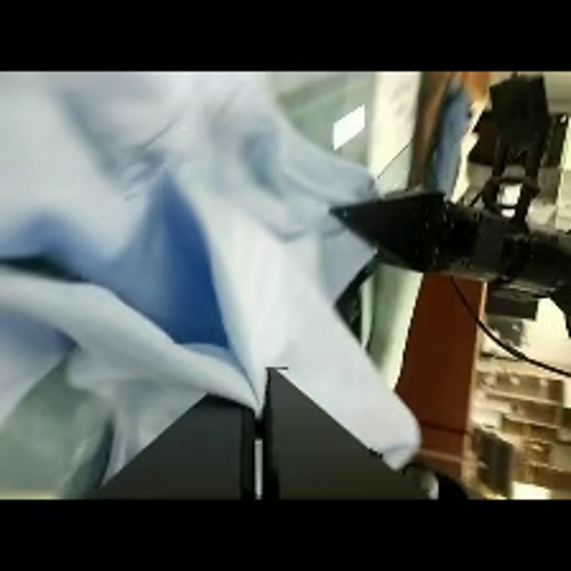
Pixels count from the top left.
Say whether the surface at (409, 289) sits closer to the lens than the surface at (424, 182) does. Return a boolean.
=> True
From the camera, how far is the surface at (439, 169)? Measure in centimetres. Just the number.
=> 109.3
how far the surface at (370, 332) from the surface at (409, 291)
Measure in centimetres. Just the number.
=> 6.7
What's the camera depth reading for the surface at (414, 149)? Measure in centimetres. Just the number.
=> 102.6
Give me the depth of the surface at (370, 332). Measure in centimetres. Just the number.
=> 72.1
Looking at this photo, what's the depth of the surface at (455, 144)? Measure in centimetres. Just the number.
=> 108.5
The surface at (409, 291): more than 130cm from the lens or not? Return a boolean.
=> False
